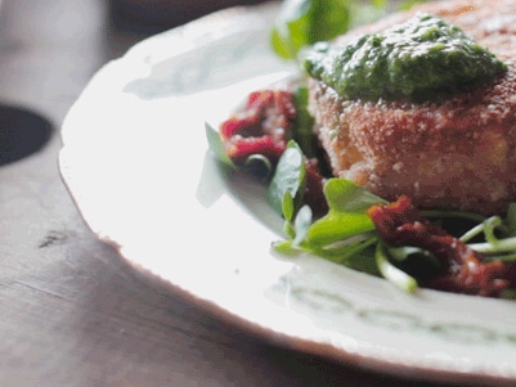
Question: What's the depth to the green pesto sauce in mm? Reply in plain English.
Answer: Its depth is about 381 mm.

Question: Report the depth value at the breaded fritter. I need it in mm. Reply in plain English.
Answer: 378 mm.

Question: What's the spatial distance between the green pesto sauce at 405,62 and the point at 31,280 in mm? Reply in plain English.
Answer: About 108 mm apart.

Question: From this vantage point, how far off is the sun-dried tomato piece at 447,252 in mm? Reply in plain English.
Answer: Close to 363 mm.

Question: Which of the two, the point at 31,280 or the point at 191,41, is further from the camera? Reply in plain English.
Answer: The point at 191,41 sits farther back.

